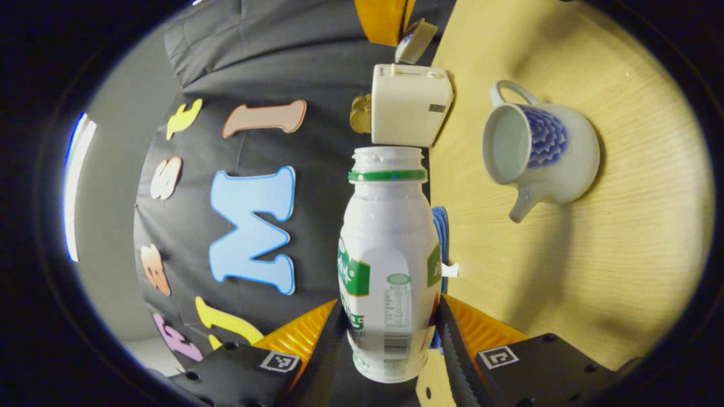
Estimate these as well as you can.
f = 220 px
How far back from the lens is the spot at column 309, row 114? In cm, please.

About 60.4 centimeters.

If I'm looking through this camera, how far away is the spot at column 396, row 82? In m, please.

Close to 0.343 meters.

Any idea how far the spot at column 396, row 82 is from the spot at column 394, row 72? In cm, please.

~2.3 centimeters

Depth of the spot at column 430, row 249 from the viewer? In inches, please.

Close to 3.8 inches.

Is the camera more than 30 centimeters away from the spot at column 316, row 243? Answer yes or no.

yes

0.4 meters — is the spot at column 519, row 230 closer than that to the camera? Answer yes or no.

yes

